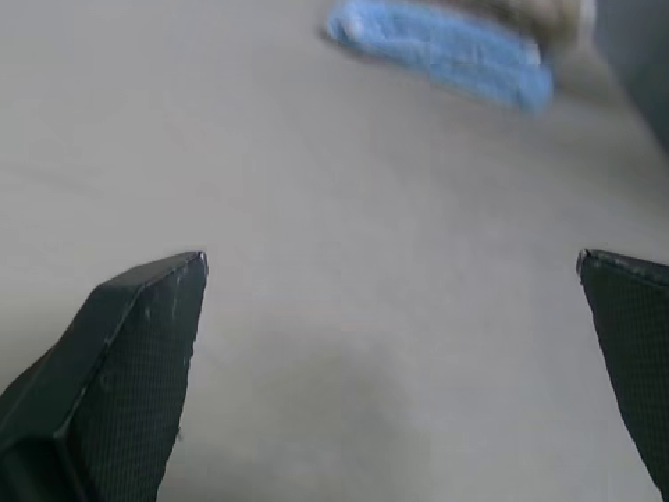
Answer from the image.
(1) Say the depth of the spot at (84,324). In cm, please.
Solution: about 7.0 centimetres
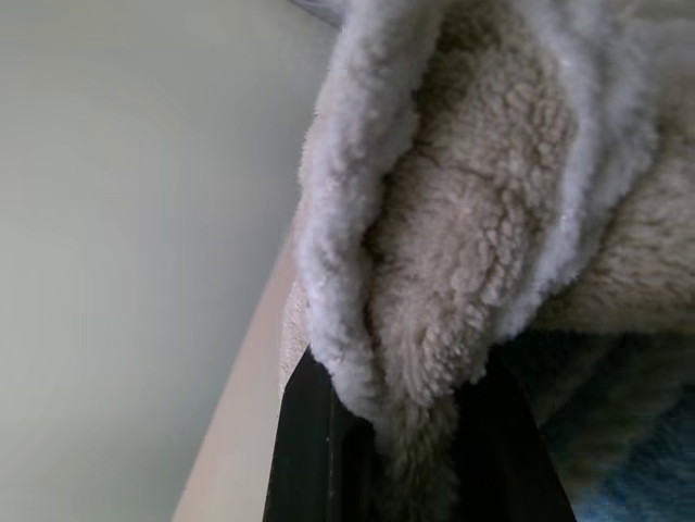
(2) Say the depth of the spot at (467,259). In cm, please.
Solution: about 5.6 centimetres
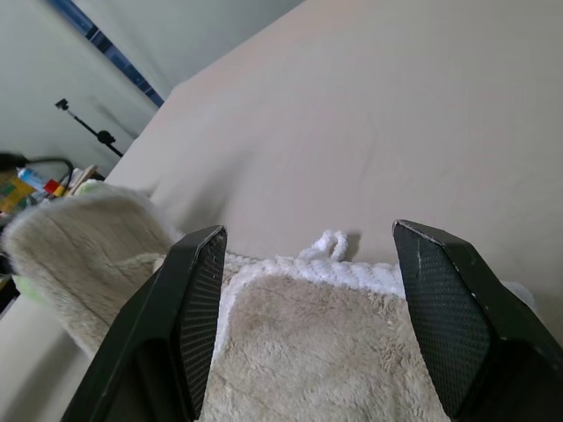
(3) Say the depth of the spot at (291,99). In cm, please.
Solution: about 36.1 centimetres
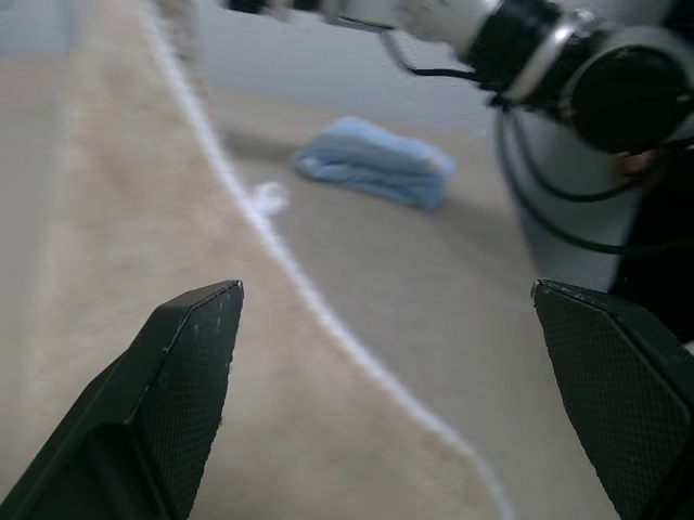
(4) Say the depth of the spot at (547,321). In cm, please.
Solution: about 9.7 centimetres
